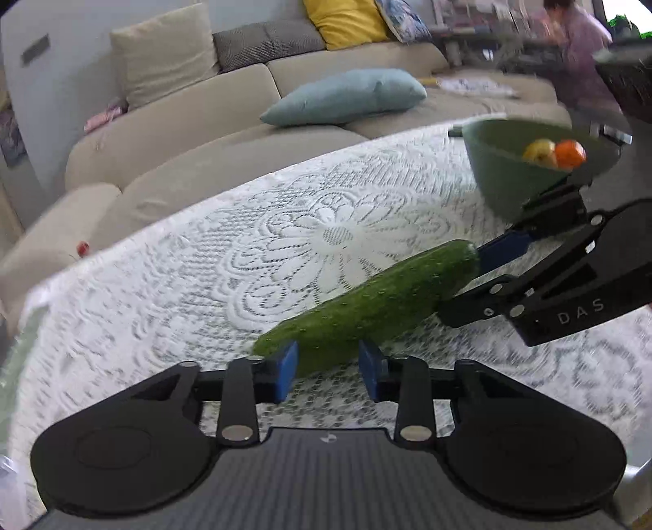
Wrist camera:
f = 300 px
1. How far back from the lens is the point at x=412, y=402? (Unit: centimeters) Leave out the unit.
8
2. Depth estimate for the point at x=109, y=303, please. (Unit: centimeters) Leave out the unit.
31
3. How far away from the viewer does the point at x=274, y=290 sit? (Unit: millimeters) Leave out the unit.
261
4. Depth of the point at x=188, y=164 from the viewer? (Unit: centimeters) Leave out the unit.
72
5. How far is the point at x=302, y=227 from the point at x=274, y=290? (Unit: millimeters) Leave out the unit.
101
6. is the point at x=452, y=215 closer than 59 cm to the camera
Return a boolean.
true
